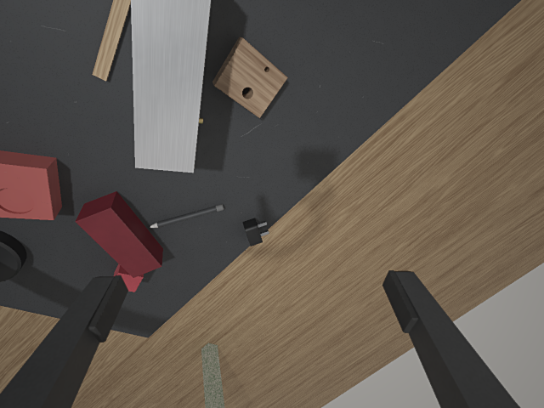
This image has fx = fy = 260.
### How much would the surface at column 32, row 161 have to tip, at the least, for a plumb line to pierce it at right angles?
90 deg

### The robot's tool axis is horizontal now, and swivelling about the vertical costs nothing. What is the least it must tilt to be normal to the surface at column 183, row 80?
90 deg

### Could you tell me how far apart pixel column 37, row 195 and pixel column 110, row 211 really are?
7.6 centimeters

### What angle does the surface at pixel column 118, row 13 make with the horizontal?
0 deg

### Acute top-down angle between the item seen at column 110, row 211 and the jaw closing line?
73 deg

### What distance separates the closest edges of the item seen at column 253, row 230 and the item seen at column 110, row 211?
13.7 centimeters

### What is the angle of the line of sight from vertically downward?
39 deg

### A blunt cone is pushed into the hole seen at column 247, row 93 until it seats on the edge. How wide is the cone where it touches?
1.4 centimeters

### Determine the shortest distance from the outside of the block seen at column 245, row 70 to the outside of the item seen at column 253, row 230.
17.6 centimeters

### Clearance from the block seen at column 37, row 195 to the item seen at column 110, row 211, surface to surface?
2.5 centimeters

